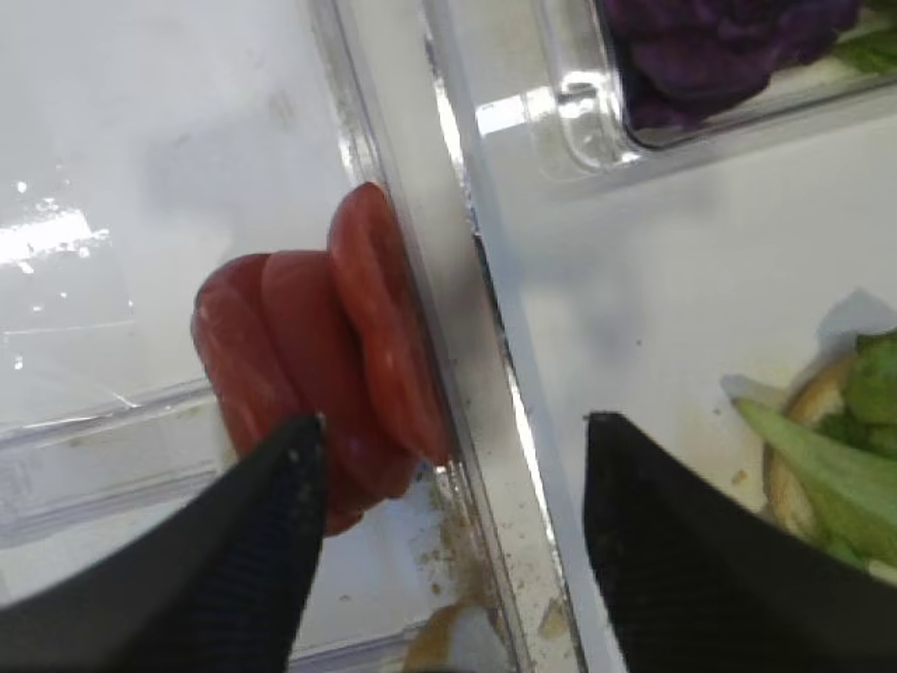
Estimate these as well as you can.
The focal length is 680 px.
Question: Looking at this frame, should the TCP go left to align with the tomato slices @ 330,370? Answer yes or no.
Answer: yes

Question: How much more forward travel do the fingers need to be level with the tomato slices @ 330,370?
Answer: Around 4.8 centimeters to go.

